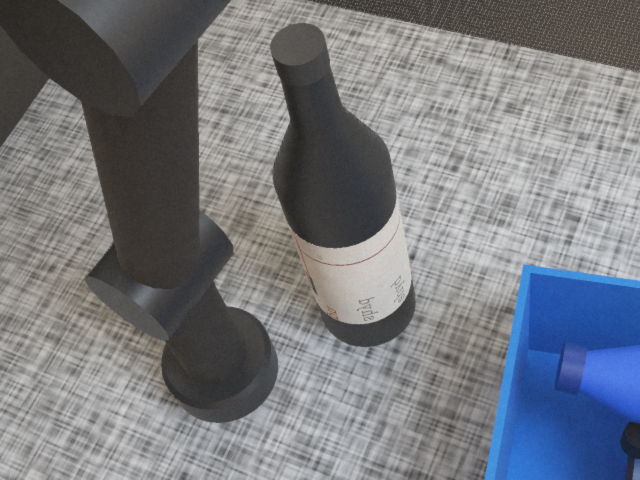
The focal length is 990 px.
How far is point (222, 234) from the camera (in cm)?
61.8
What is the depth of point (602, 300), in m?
0.644
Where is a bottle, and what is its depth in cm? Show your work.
Position in the image: (339, 199)
Endpoints: (278, 196), (392, 173)
Span in pixels = √((392 - 278)² + (196 - 173)²) = 116 px
Actual span ≈ 7.3 cm
Depth = focal length × actual span / span in pixels = 990 × 7.3 / 116 = 62.3 cm
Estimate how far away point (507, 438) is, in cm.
63.9
